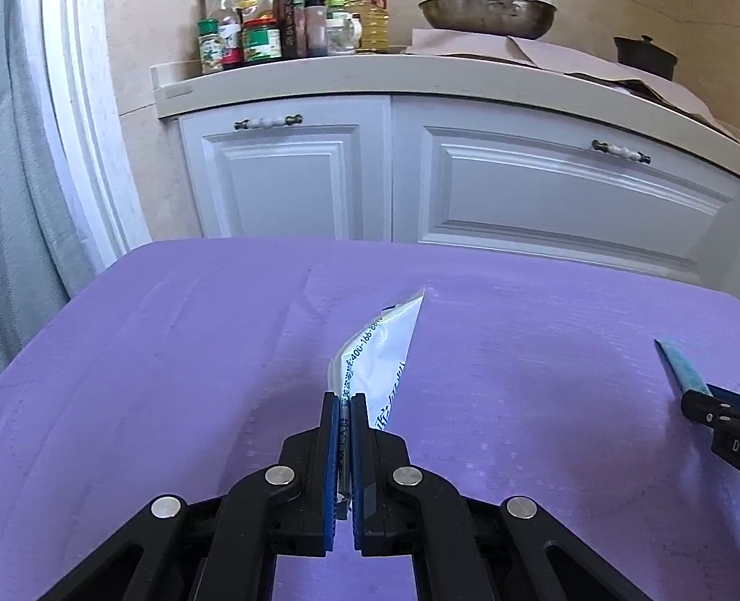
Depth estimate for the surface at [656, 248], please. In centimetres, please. 55.4 cm.
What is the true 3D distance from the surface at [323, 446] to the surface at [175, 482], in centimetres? 12.0 cm.
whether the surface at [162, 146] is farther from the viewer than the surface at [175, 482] Yes.
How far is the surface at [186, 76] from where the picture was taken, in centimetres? 54.7 cm.
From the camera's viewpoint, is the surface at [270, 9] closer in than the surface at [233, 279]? No.
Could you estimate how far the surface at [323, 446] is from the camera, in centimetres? 8.3 cm.
